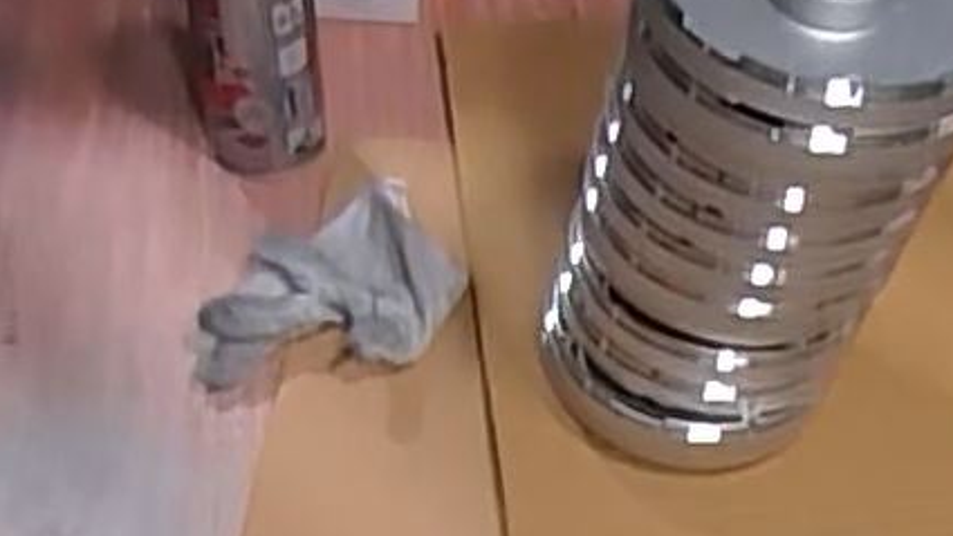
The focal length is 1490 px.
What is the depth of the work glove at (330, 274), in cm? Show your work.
Edge pixels: (194, 378), (444, 251)
Physical span ≈ 13.8 cm
Apparent span = √((444 - 194)² + (378 - 251)²) = 280 px
Distance from the camera = focal length × physical span / apparent span = 1490 × 13.8 / 280 = 73.4 cm
